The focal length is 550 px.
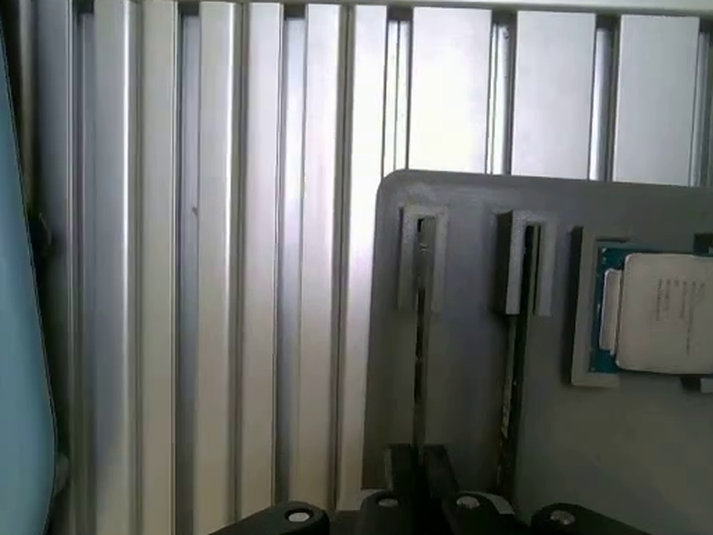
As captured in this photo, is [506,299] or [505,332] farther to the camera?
[505,332]

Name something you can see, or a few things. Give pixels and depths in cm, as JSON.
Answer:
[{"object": "processor chip", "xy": [667, 313], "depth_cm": 18.9}, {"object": "grey holder", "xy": [459, 204], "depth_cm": 20.5}, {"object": "ram", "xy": [420, 331], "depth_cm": 20.6}]

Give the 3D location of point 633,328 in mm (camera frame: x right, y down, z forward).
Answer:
(98, 22, 190)

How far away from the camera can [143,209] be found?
21.6 centimetres

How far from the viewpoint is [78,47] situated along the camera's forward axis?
8.61 inches

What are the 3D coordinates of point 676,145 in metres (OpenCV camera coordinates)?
(0.124, -0.047, 0.208)

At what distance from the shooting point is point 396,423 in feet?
0.682

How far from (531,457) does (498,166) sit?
11.4 cm

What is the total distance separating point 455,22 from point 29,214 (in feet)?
0.562

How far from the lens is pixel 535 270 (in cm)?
18.1

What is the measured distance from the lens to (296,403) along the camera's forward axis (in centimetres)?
21.5

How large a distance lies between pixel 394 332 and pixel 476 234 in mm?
48

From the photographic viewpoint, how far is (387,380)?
0.685 feet

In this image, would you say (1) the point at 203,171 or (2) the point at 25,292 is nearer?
(2) the point at 25,292

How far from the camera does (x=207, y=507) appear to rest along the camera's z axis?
0.705ft

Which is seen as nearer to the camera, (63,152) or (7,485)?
(7,485)

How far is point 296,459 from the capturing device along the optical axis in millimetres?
215

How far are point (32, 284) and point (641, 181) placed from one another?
223 mm
